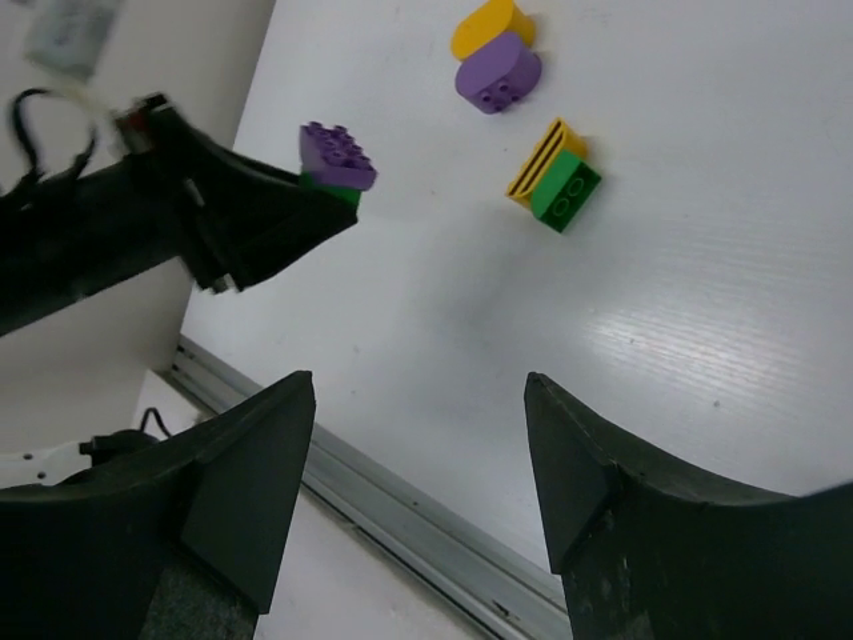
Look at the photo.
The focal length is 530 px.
Input: Measure the straight-line distance from the lego located at (501,72) to the green brick located at (569,180). No need to be exact. Say it as you would aloud.
Output: one hundred twelve millimetres
Input: Before the grasp: does the green brick located at (569,180) fit within a 70 millimetres grip aperture? Yes or no?
Output: yes
Input: How wide must the gripper open to fit around the lego located at (501,72)? No need to be exact. Say it as you would aloud.
Output: fifty-eight millimetres
Input: the depth at the lego located at (501,72)? No need to be exact. Say it as you would aloud.
Output: three hundred ninety-two millimetres
